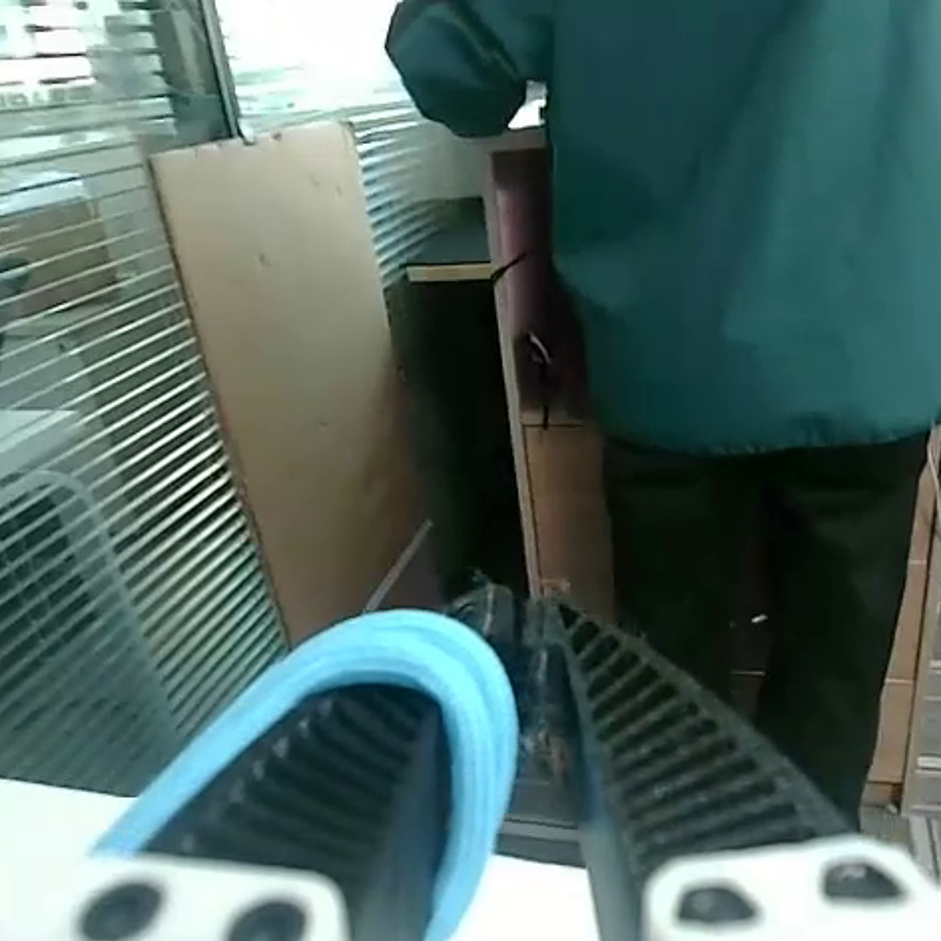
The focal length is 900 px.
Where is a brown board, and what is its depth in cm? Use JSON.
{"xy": [264, 218], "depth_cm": 114.1}
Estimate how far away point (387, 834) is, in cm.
8.7
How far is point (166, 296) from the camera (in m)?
0.968
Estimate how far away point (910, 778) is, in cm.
128.4
